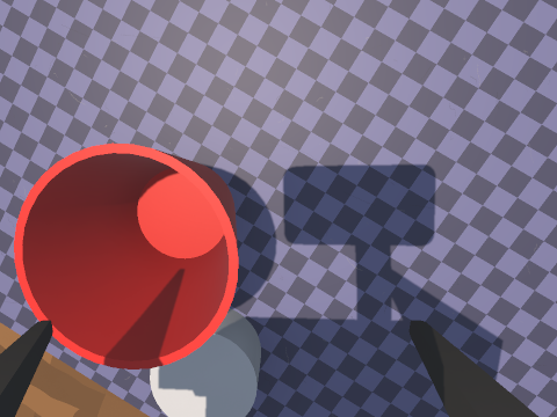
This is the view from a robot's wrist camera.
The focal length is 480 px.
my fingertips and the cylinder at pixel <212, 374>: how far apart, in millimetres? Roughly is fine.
about 111mm
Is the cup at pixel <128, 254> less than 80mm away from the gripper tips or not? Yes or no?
no
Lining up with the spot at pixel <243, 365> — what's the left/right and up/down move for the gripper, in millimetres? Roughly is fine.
7mm right, 76mm down
